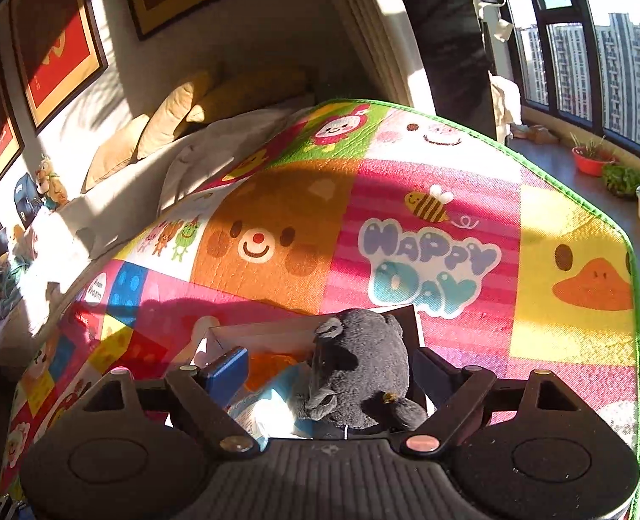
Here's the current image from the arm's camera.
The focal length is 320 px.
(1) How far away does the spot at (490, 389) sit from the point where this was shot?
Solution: 7.5 cm
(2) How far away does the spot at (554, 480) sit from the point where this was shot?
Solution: 3.4 cm
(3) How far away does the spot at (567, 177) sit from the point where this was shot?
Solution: 147.4 cm
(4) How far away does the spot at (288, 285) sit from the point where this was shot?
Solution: 34.4 cm
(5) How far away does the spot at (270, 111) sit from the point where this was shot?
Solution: 79.5 cm
